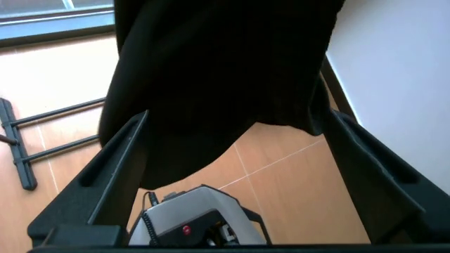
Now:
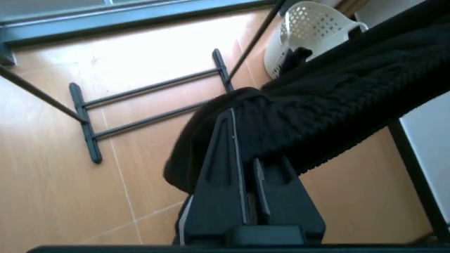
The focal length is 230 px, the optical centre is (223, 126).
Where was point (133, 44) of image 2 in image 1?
[78, 55]
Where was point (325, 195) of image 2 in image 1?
[292, 207]
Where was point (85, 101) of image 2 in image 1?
[17, 119]
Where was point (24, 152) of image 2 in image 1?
out of view
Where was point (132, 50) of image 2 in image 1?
[76, 61]
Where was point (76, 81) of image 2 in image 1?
[5, 96]
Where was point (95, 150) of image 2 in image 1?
[27, 175]
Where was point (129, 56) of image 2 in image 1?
[72, 68]
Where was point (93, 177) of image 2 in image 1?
[25, 207]
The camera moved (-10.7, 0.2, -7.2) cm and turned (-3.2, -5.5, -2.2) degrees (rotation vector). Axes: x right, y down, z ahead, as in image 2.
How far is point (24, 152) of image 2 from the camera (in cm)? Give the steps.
In image 1: out of view, so can't triangulate
Estimated depth ≈ 103.5 cm
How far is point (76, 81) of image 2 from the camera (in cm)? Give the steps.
In image 1: (5, 96)
Lens distortion: small
With the camera's turn undone = (5, 96) rotated by (3.2, 5.5, 2.2) degrees = (43, 78)
Parallax in x = 43 - 76 = -33 px
Pixels from centre = 43 - 223 = -180 px
Depth = (focal length × move right - pixels from centre × move ahead) / parallax = (230 × (-10.7) - (-180) × (-7.2)) / (-33) = (-2461 - 1296) / (-33) = -3757 / (-33) = 113.8 cm
